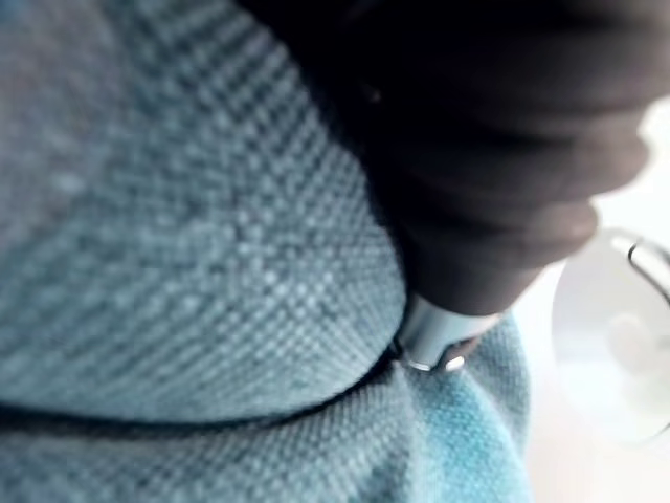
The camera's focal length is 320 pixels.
The depth of the teal weave at <187, 262> is 4.6 cm.
The surface at <615, 82> sits 4.4 cm from the camera.
The picture puts the surface at <570, 72> at a depth of 4.4 cm.
From the lens, the surface at <432, 354> is about 7.8 cm away.
Measured from the camera, the closer of the surface at <18, 396> and the surface at <359, 350> is the surface at <18, 396>.
Between the surface at <431, 334> and the surface at <184, 403>, the object deeper in the scene is the surface at <431, 334>.
The distance of the surface at <359, 350> from the teal weave at <187, 262> is about 4.0 cm.
From the surface at <432, 354> to the surface at <18, 396> it is 7.6 cm.
